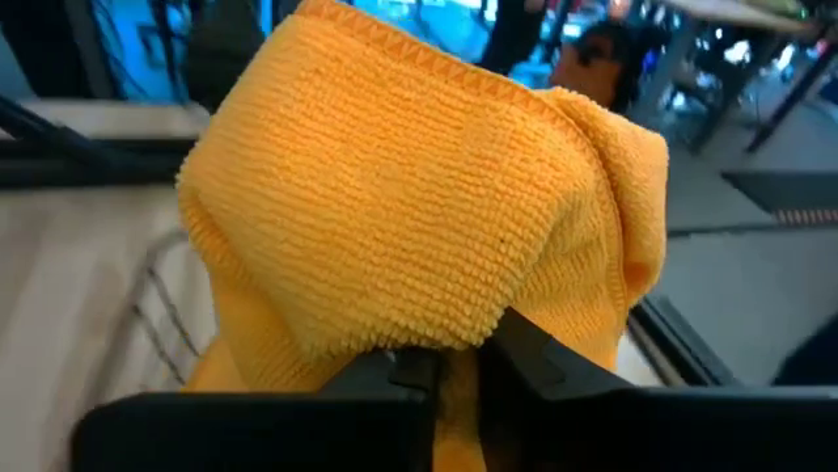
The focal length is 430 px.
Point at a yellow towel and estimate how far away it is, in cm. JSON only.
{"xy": [414, 196], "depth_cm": 8.4}
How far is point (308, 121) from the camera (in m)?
0.087
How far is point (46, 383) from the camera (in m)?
0.292
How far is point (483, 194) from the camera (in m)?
0.082
